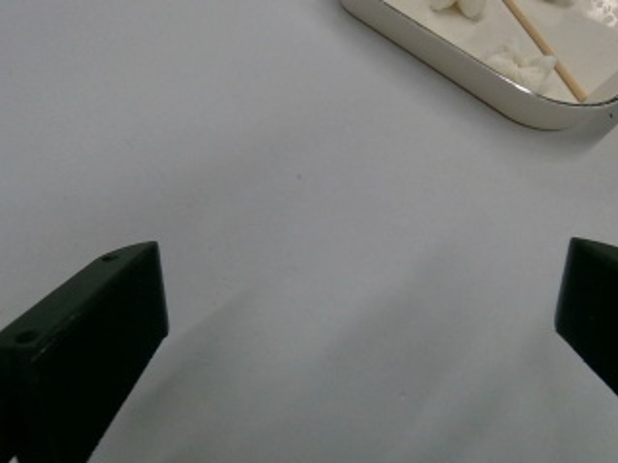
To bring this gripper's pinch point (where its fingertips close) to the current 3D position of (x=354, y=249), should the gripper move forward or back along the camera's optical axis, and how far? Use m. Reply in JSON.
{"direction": "forward", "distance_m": 0.021}

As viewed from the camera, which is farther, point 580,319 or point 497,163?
point 497,163

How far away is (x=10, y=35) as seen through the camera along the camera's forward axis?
7.15 inches

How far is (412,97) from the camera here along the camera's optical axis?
6.99 inches

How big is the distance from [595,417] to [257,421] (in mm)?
90

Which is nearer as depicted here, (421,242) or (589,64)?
(421,242)

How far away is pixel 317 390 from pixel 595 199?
4.96 inches

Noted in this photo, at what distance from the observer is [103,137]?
0.504ft

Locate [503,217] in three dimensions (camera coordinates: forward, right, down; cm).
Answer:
(14.6, 6.9, -0.5)

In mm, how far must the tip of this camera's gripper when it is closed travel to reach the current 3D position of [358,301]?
18

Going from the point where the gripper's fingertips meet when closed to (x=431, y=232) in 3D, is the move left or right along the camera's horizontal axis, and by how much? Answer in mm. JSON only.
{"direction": "right", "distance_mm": 29}

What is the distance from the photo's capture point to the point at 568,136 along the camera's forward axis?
0.172 m

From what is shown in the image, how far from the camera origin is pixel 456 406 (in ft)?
0.362

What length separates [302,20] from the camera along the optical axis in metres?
0.203

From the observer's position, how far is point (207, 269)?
0.128 metres

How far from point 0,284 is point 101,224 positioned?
31 millimetres

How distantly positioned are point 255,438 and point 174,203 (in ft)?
0.254

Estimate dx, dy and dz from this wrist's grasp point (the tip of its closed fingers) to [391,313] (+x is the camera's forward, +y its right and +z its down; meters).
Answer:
(0.010, 0.012, 0.017)

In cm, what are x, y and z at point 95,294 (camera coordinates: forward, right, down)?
(6.9, -3.5, 1.0)

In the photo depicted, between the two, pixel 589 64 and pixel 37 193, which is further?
pixel 589 64

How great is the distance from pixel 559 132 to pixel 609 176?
1.05 inches

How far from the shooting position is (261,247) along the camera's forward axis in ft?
0.436

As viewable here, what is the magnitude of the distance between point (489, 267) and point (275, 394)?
7.8cm

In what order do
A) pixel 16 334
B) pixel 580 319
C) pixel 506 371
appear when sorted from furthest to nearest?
pixel 506 371 > pixel 580 319 > pixel 16 334

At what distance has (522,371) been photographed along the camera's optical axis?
11.6 centimetres

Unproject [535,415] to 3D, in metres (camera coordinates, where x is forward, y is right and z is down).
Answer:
(0.110, 0.061, 0.049)

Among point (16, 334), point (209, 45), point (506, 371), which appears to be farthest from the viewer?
point (209, 45)
